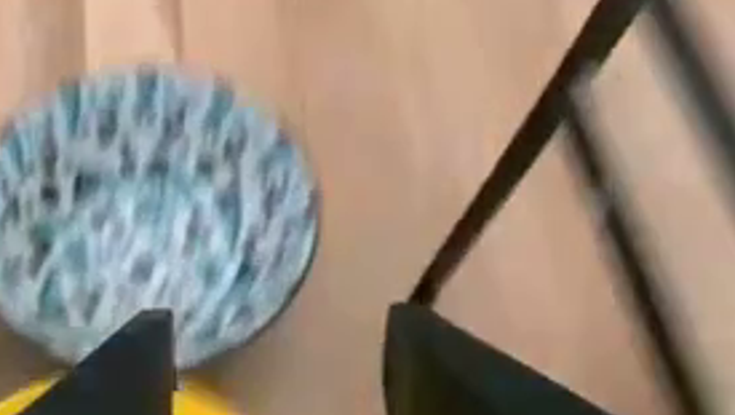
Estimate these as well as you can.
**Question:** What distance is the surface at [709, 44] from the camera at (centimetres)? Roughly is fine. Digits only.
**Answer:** 41

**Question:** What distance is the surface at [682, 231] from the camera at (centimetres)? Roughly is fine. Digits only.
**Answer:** 36

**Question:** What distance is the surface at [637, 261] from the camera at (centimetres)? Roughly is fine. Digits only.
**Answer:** 20

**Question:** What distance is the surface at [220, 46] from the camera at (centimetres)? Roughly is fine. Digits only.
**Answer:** 38

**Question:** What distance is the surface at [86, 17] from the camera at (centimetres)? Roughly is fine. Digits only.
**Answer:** 38

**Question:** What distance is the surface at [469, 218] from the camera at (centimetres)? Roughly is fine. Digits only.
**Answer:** 27

